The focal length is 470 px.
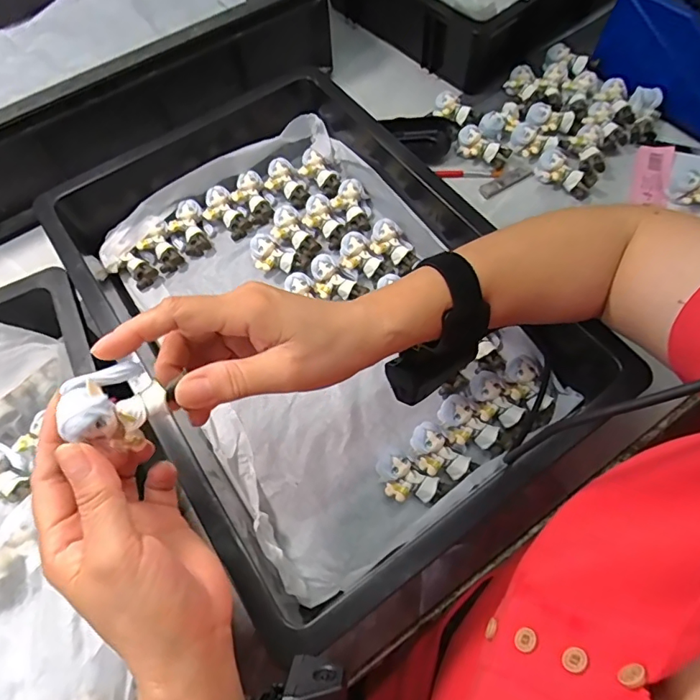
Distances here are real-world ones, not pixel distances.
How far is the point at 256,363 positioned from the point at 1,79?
639 mm

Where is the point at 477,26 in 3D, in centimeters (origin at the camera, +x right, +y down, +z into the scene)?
(12.9, -32.7, 47.8)

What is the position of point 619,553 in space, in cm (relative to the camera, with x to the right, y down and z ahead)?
(13.3, 10.0, 23.3)

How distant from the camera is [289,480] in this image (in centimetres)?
39.3

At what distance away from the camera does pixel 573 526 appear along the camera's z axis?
258 millimetres

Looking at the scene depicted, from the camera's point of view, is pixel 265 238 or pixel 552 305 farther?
pixel 265 238

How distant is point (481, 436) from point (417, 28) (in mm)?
467

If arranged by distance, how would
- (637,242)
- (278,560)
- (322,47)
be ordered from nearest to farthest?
(637,242) → (278,560) → (322,47)

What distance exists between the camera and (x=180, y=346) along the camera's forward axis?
10.21 inches

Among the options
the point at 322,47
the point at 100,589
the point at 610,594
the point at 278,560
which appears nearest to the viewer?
the point at 100,589

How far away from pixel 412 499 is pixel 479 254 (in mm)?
198

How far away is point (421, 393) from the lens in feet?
1.091

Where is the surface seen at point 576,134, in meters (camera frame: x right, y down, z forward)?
(0.236, -0.224, 0.492)

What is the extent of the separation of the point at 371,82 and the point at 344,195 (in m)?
0.221

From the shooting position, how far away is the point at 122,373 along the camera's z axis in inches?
9.28

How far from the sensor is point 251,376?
0.796 ft

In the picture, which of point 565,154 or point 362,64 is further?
point 362,64

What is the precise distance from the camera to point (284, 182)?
1.695 ft

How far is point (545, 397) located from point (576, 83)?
35.3 centimetres

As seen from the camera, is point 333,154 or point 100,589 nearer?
point 100,589

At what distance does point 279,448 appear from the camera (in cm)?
40.8

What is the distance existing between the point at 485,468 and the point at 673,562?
0.162m

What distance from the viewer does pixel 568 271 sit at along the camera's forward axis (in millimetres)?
293
